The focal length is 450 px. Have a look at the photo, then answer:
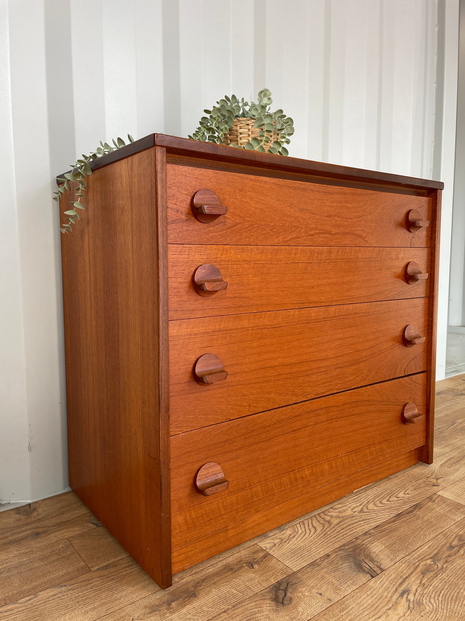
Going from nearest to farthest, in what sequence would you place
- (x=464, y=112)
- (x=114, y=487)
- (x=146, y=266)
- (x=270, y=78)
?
(x=146, y=266)
(x=114, y=487)
(x=270, y=78)
(x=464, y=112)

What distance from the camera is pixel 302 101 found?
173 centimetres

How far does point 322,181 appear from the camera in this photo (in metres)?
1.07

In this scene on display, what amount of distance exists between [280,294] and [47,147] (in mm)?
717

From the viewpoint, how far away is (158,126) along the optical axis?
1.36 metres

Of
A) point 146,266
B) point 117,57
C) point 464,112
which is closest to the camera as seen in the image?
point 146,266

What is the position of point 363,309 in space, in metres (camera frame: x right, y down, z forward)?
(0.34, 0.00, 1.17)

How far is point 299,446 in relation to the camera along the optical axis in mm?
1057

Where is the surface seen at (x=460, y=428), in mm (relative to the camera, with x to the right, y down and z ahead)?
(850, 439, 1696)

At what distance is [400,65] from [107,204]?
1.78m

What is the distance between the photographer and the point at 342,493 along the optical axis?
1.19m

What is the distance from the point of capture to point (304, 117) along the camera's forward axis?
175 centimetres

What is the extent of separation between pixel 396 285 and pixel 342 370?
0.31 metres

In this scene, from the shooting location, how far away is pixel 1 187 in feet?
3.62

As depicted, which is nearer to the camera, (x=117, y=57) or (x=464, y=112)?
(x=117, y=57)

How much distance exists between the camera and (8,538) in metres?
1.04

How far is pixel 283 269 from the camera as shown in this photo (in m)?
0.99

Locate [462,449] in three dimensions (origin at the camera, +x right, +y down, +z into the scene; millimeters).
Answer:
(763, 462, 1508)

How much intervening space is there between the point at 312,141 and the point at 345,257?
853mm

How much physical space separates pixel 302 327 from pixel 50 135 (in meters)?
0.81

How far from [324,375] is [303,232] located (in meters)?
0.35

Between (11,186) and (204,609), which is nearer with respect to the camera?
(204,609)

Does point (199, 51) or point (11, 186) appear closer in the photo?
point (11, 186)
